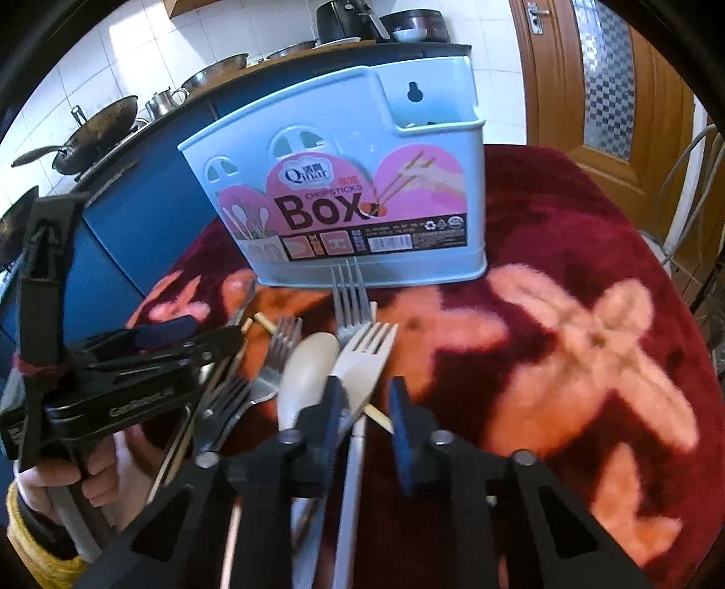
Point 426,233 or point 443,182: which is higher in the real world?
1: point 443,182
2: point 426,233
1
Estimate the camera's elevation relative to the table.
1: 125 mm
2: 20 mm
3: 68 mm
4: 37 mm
1
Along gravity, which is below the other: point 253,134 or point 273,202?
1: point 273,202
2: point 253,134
1
